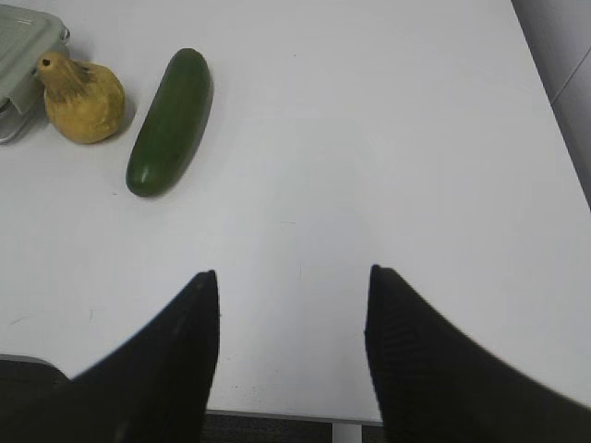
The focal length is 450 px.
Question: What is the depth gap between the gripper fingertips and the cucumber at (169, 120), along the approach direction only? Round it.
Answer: 12in or so.

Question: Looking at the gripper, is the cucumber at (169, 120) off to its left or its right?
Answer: Left, as far as I can tell.

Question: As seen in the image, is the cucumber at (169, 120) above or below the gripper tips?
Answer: The cucumber at (169, 120) appears above the gripper tips in the image.

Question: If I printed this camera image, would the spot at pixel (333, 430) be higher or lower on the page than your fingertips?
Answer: In the camera image, the spot at pixel (333, 430) appears lower than the fingertips.

